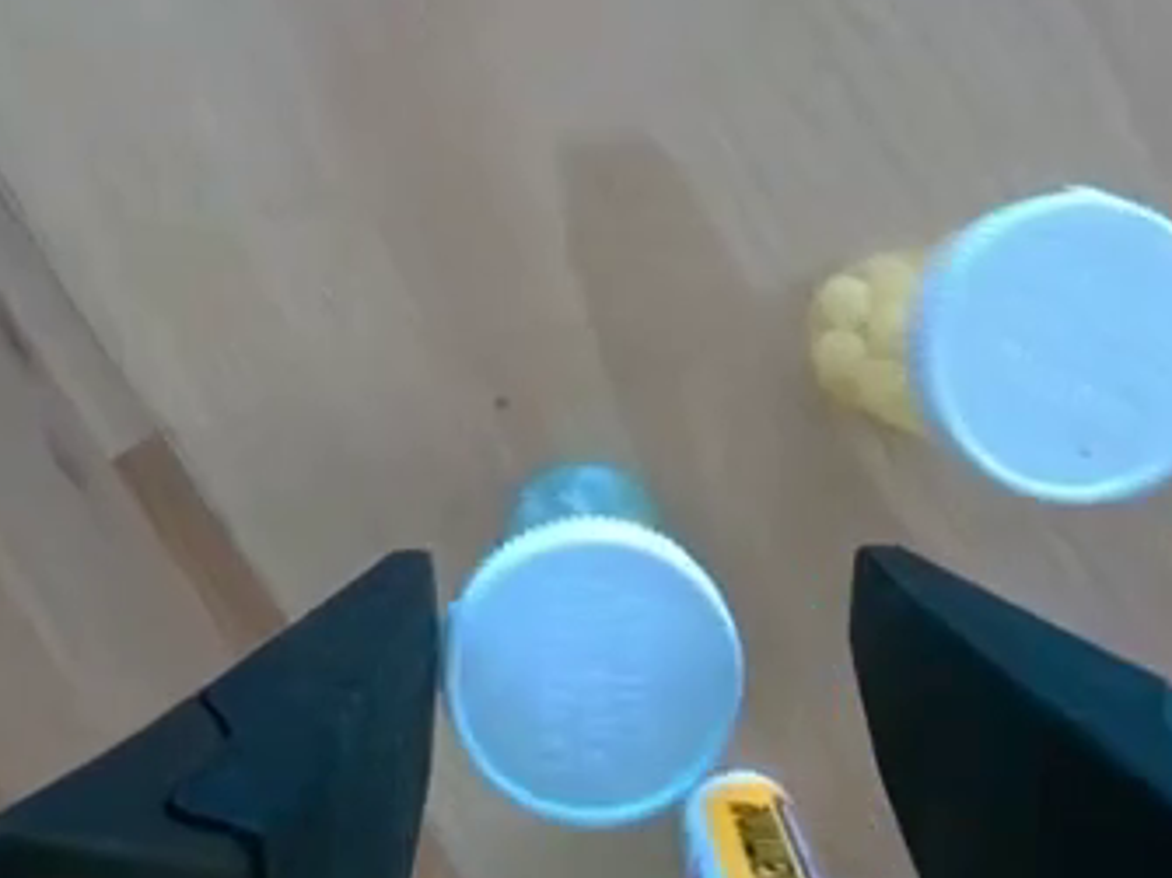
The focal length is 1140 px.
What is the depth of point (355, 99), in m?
0.15
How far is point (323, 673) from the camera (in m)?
0.08
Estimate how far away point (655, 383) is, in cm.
15.7
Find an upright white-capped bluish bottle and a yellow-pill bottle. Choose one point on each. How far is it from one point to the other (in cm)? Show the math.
Upright white-capped bluish bottle: pixel (596, 669), depth ~ 9.6 cm
Yellow-pill bottle: pixel (1075, 344), depth ~ 9.5 cm
Difference in the image plane ~ 4.9 cm
Depth difference = 9.6 - 9.5 = 0.1 cm
Straight-line distance = sqrt(difference in the image plane**2 + depth difference**2) = sqrt(4.9**2 + 0.1**2) = 4.9 cm
